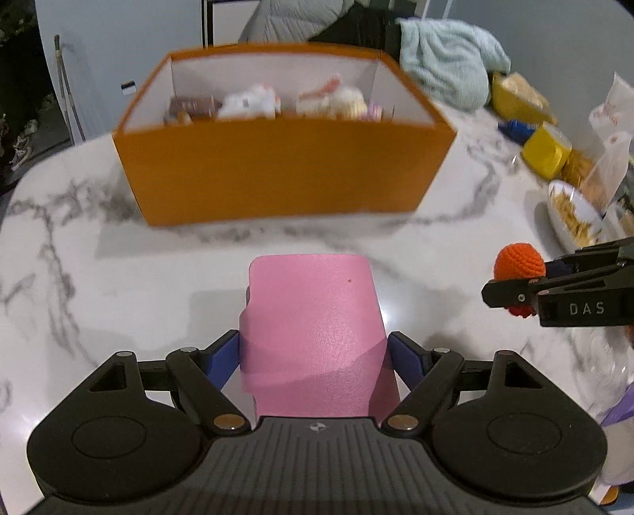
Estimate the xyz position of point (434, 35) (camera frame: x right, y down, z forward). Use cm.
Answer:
(24.5, -48.1, 43.1)

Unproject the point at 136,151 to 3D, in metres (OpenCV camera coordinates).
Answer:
(-0.135, -0.090, 0.182)

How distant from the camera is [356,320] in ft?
0.44

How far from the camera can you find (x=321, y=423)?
0.06m

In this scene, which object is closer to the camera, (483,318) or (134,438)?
(134,438)

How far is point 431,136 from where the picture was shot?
8.71 inches

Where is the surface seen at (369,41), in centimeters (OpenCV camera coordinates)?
(12.7, -53.3, 53.4)

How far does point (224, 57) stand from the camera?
0.951 feet

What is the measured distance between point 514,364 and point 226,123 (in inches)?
8.72

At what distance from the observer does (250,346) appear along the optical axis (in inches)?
5.01

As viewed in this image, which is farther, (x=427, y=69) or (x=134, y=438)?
(x=427, y=69)

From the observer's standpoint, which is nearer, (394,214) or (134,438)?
(134,438)

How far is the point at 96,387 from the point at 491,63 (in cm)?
72.5

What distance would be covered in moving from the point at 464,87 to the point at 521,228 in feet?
1.00

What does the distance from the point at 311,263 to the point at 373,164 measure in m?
0.15

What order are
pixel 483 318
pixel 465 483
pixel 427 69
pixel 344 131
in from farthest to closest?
pixel 427 69, pixel 483 318, pixel 344 131, pixel 465 483

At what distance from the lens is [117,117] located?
4.274 feet

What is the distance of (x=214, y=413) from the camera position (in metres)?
0.06

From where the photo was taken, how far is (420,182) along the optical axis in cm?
27.7

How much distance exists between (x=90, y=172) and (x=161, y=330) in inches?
9.98

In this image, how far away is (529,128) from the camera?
1.362 ft

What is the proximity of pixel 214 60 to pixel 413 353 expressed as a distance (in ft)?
1.26

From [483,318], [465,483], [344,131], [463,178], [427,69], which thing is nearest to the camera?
[465,483]
